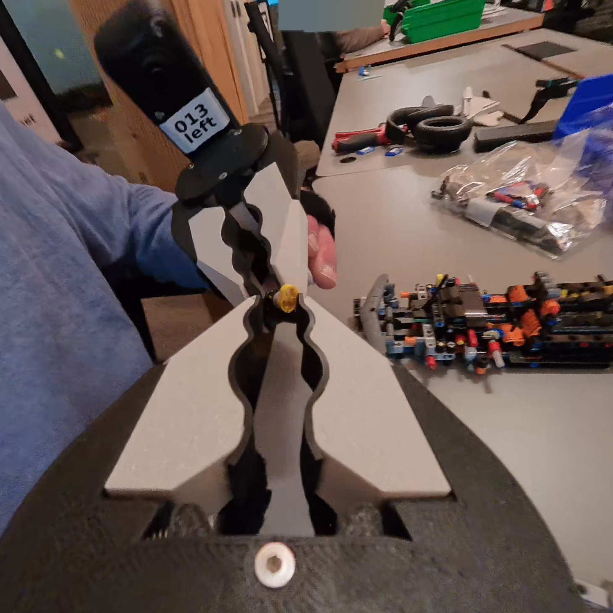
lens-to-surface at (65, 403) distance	0.228 meters.
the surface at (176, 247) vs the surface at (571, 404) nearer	The surface at (571, 404).
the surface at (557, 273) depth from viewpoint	0.384 meters.
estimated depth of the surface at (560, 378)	0.288 meters.
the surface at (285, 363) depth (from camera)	0.340 meters.
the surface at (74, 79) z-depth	2.494 meters.
